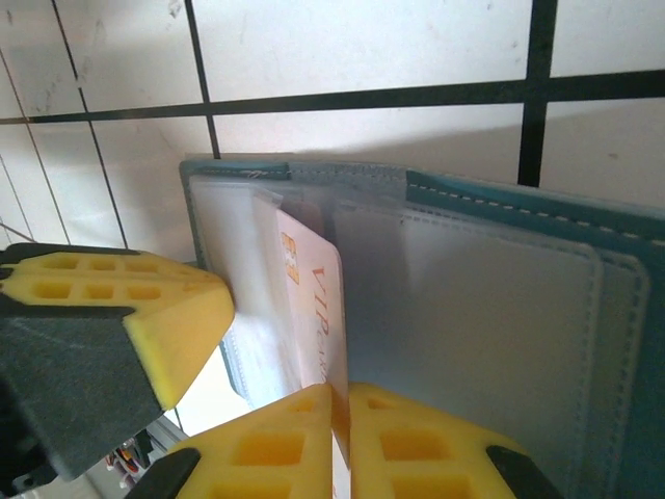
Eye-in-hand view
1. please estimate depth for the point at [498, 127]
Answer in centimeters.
I'd estimate 7.7cm.
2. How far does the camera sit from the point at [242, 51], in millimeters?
Depth: 114mm.
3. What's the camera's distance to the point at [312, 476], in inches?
Maybe 2.2in.
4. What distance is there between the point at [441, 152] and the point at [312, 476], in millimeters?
My estimate is 66mm.
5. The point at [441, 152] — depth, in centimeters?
Close to 8.7cm.
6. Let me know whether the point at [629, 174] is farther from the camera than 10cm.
No.
